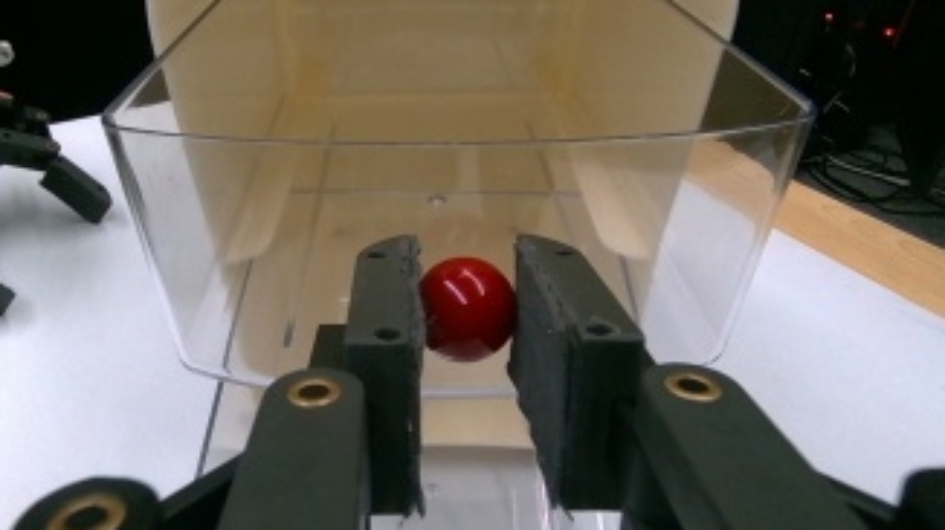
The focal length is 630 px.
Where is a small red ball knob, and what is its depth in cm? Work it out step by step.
Position in the image: (468, 305)
Opposite edges: (461, 256), (477, 359)
Size in pixels = √((477 - 461)² + (359 - 256)²) = 104 px
Real size ≈ 1.8 cm
Distance from the camera = focal length × real size / size in pixels = 630 × 1.8 / 104 = 10.9 cm
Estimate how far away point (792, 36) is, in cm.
164.8
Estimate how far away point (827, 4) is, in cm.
165.6
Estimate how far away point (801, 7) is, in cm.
160.6
